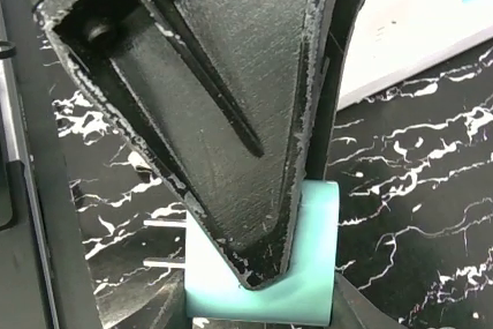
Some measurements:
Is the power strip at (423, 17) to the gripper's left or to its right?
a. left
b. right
b. right
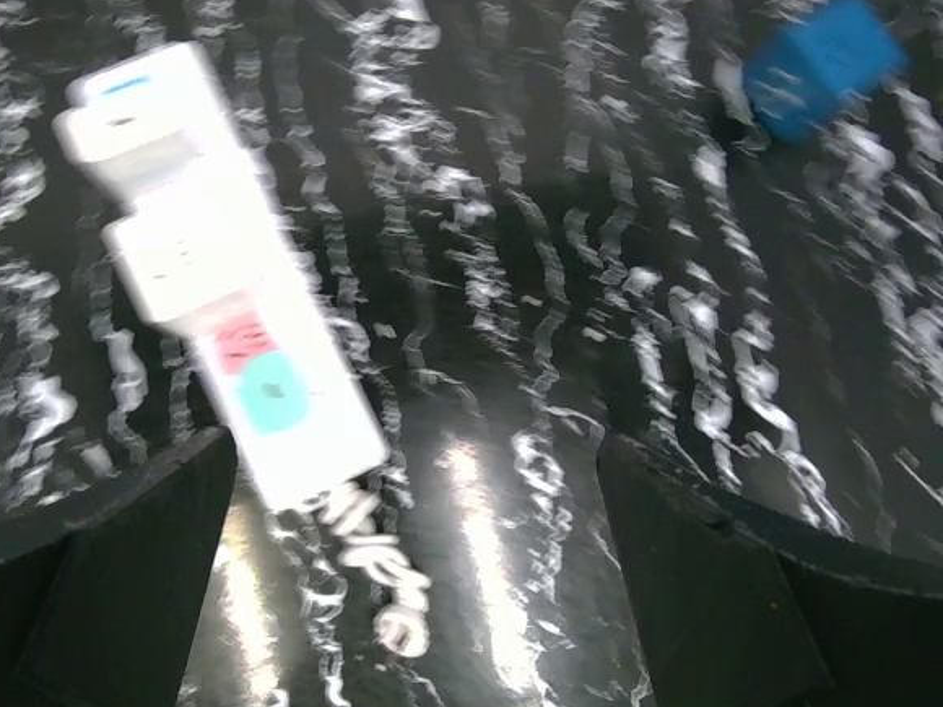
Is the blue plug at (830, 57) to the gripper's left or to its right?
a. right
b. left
a. right
